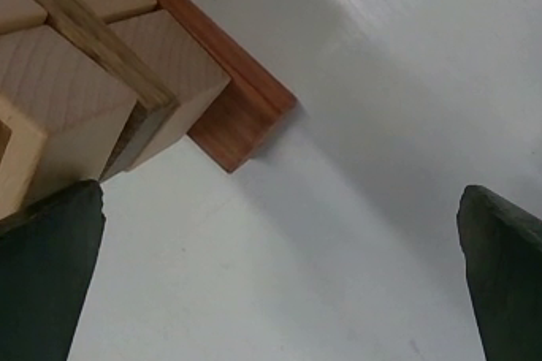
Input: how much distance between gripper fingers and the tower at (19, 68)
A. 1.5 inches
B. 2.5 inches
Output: B
